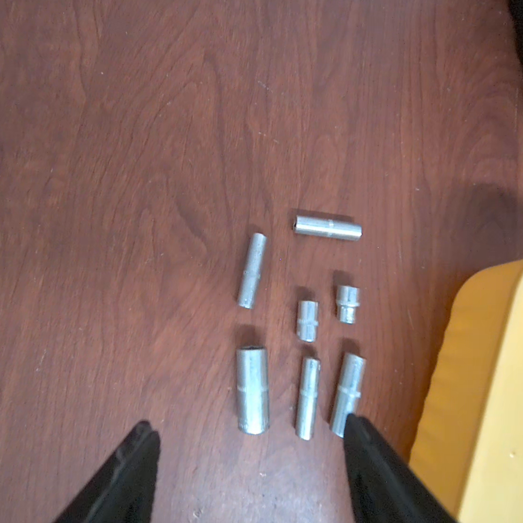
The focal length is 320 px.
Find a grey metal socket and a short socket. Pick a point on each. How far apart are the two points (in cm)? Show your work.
Grey metal socket: at (257, 245), depth ≈ 21.4 cm
Short socket: at (347, 294), depth ≈ 21.2 cm
Offset in the image plane ≈ 6.8 cm
Depth offset = 21.4 - 21.2 = 0.2 cm
Straight-line distance = sqrt(offset in the image plane^2 + depth offset^2) = sqrt(6.8^2 + 0.2^2) = 6.8 cm
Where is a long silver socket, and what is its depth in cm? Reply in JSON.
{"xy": [354, 363], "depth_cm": 20.7}
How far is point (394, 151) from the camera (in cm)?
24.5
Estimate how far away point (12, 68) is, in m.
0.224
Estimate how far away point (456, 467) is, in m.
0.163
